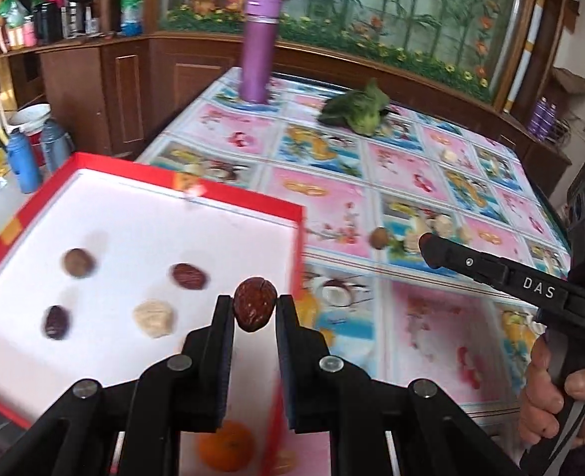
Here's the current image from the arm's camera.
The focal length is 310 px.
> Next: the point at (187, 8) or the point at (101, 381), which is closer to the camera?
The point at (101, 381) is nearer.
> When you look at this photo, can you tell me which of the two, the point at (90, 286) or the point at (421, 129), is positioned farther away from the camera that took it?
That would be the point at (421, 129).
> I want to know how far the point at (369, 44) is from the camera.
Around 119.2 centimeters.
> For my depth test, please say which of the point at (142, 393) and the point at (230, 66) is the farther object.
The point at (230, 66) is the farther one.
> What distance separates the point at (90, 286) from the point at (101, 381)?
I'd say 8.2 centimeters.
> How far would I have to move to get from the point at (187, 8) to the point at (142, 393) in a straight line?
It's about 156.0 centimeters.
